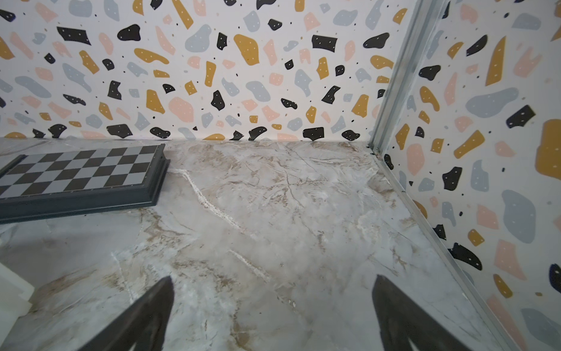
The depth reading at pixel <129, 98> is 456 mm.
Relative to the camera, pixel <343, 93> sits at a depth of 477 mm.
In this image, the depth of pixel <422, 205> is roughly 415 mm.
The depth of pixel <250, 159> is 439 mm.
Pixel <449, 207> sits 359 mm from the camera.
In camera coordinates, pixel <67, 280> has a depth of 239 mm.
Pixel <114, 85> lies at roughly 439 mm from the camera.
